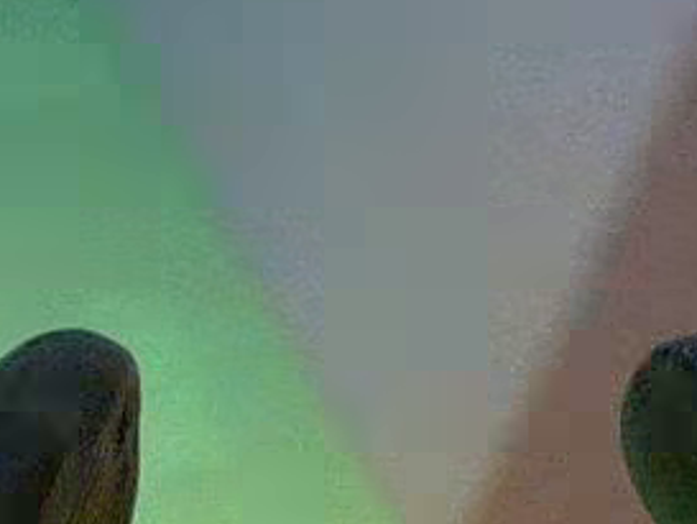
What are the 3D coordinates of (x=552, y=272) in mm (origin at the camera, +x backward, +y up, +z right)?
(-284, -3, 55)

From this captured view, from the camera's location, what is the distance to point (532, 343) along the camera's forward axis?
11.54 inches

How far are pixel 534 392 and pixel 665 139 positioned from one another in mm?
84

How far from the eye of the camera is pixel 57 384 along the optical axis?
8.0cm

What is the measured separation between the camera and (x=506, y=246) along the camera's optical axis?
0.300 meters

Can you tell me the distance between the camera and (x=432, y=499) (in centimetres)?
34.3

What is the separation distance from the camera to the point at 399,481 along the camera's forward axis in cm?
36.1

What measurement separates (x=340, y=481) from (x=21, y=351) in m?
0.292

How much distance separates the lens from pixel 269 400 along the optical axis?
39.8 centimetres

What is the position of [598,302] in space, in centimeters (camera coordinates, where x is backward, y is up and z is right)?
(-27.1, -1.1, 6.5)

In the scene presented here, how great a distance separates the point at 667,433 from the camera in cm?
9.7

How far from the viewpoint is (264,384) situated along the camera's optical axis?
1.323ft

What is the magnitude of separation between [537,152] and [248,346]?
0.173m

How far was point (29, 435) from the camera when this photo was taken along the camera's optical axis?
7.2cm

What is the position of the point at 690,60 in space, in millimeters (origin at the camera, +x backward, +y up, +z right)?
(-238, 45, 77)
